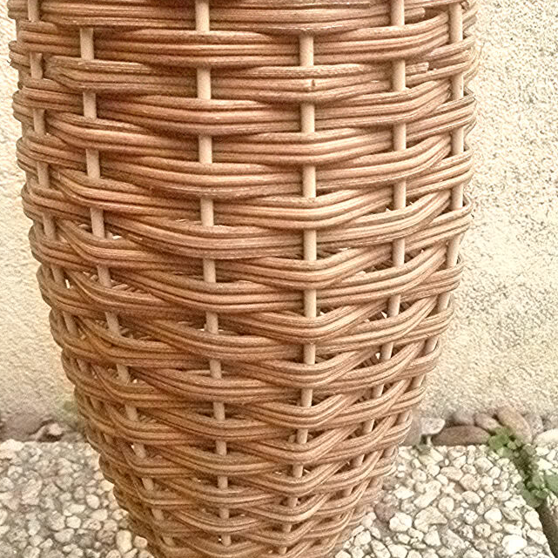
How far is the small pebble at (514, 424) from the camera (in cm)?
92.3
